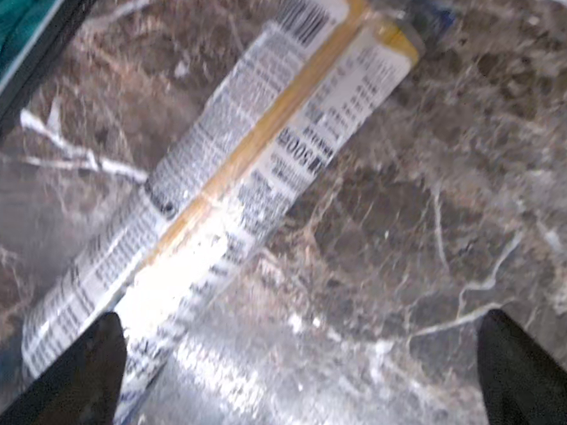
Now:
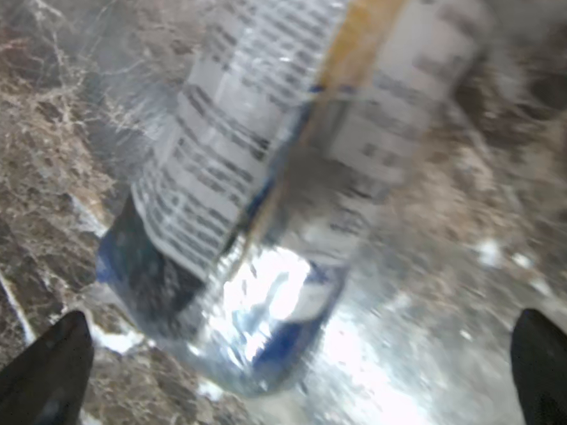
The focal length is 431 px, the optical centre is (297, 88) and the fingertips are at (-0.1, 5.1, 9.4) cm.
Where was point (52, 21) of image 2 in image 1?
[12, 261]
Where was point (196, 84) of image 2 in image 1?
[81, 273]
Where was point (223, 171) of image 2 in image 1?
[71, 321]
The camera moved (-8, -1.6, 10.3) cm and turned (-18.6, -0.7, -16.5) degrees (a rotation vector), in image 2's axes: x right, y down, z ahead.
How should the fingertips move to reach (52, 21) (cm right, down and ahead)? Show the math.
Match in image 1: (12, 261)
Lens distortion: small
With the camera's turn undone = (12, 261) rotated by (18.6, 0.7, 16.5) degrees = (15, 33)
Parallax in x = 15 − 52 = -37 px
Pixels from centre = 15 − 297 = -282 px
Depth = (focal length × move right − pixels from centre × move ahead) ÷ parallax = (431 × (-8) − (-282) × 10.3) ÷ (-37) = (-3448 − (-2904.6)) ÷ (-37) = -543.4 ÷ (-37) = 14.7 cm
Right of the camera = (x − centre x) × depth ÷ focal length = (52 − 297) × 14.7 ÷ 431 = -8.4 cm
Down from the camera = (y − centre y) × depth ÷ focal length = (21 − 88) × 14.7 ÷ 431 = -2.3 cm
From the fingertips = (right, down, depth) − fingertips = (-8.4, -2.3, 14.7) − (-0.1, 5.1, 9.4) = (-8.3, -7.4, 5.3) cm
Between the fingers? no
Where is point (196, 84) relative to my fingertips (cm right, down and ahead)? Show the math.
Match in image 1: (81, 273)
Lens distortion: small
With the camera's turn undone = (81, 273) rotated by (18.6, 0.7, 16.5) degrees = (78, 62)
Parallax in x = 78 − 196 = -118 px
Pixels from centre = 78 − 297 = -219 px
Depth = (focal length × move right − pixels from centre × move ahead) ÷ parallax = (431 × (-8) − (-219) × 10.3) ÷ (-118) = (-3448 − (-2255.7)) ÷ (-118) = -1192.3 ÷ (-118) = 10.1 cm
Right of the camera = (x − centre x) × depth ÷ focal length = (196 − 297) × 10.1 ÷ 431 = -2.4 cm
Down from the camera = (y − centre y) × depth ÷ focal length = (84 − 88) × 10.1 ÷ 431 = -0.1 cm
From the fingertips = (right, down, depth) − fingertips = (-2.4, -0.1, 10.1) − (-0.1, 5.1, 9.4) = (-2.3, -5.2, 0.7) cm
Between the fingers? no
